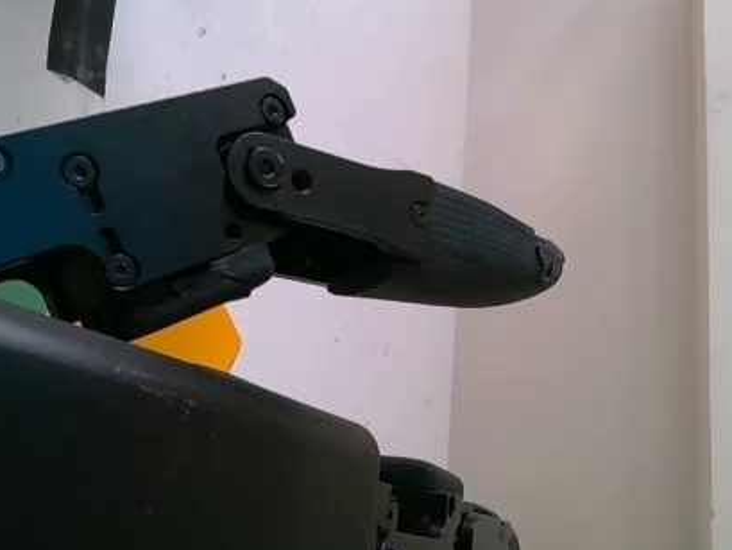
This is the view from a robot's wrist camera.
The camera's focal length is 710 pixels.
Camera-wise, the surface at column 702, row 403 or the surface at column 383, row 67, which is closer? Answer in JSON. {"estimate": "surface at column 383, row 67"}
Camera-wise, the surface at column 657, row 111 or the surface at column 247, row 13, which is closer? Answer in JSON. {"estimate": "surface at column 247, row 13"}
The surface at column 645, row 443 — depth, in centimeters? Answer in JSON. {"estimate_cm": 64.6}
How far back from the lens is the surface at column 577, row 131, in centimeters? Answer in JSON. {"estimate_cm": 72.6}
